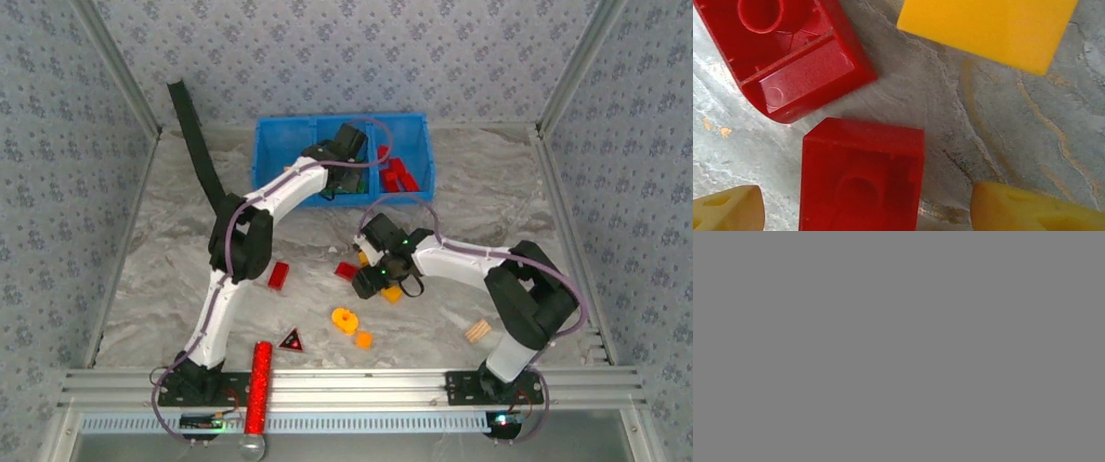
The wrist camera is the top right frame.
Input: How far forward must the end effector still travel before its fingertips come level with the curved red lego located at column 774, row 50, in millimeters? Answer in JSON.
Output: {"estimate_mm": 18}
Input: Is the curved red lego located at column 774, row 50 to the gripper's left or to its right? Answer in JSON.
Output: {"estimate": "left"}
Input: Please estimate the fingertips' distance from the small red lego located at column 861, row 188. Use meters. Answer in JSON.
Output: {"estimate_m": 0.008}
